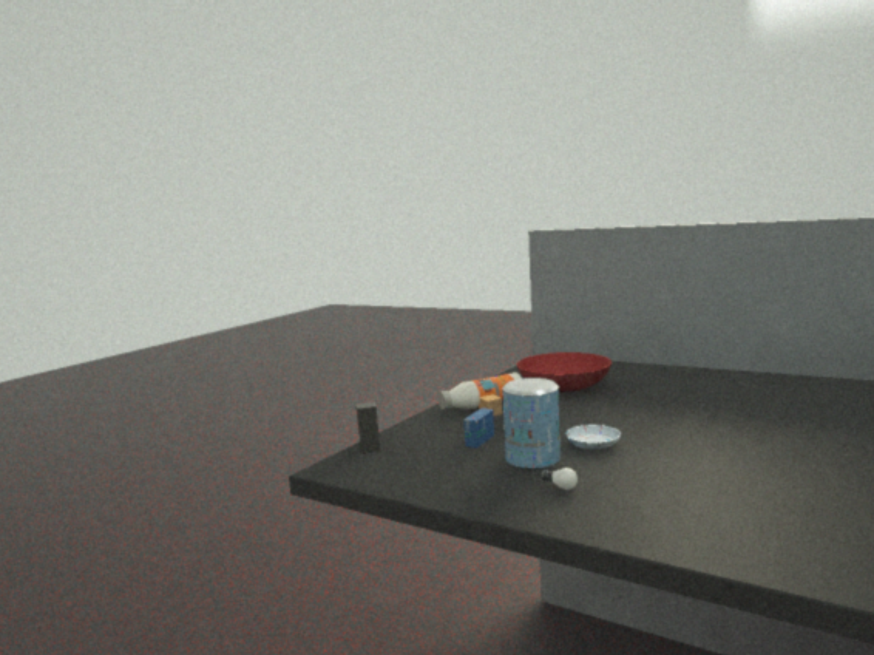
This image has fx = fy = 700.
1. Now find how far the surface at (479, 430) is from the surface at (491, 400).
15 cm
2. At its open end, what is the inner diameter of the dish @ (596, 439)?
7 cm
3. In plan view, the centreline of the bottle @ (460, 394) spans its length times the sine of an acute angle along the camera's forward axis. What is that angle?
25°
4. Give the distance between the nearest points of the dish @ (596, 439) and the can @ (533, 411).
3 cm
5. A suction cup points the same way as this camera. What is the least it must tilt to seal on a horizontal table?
80°
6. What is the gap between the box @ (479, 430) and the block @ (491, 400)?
9 cm
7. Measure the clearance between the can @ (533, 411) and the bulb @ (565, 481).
4 cm
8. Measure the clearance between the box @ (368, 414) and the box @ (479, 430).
13 cm
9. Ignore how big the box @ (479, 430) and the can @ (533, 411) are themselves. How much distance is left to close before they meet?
6 cm
